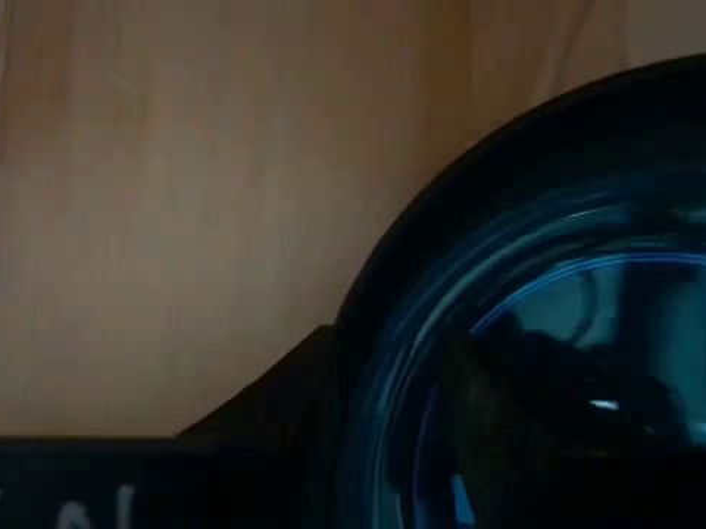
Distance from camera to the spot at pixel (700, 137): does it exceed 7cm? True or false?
true
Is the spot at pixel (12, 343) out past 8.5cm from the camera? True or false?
true
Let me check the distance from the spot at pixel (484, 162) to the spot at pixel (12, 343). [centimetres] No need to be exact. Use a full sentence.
Measured in 3D, the distance from the spot at pixel (484, 162) to the spot at pixel (12, 343) is 14cm.
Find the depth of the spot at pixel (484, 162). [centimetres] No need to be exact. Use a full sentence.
The picture puts the spot at pixel (484, 162) at a depth of 12cm.
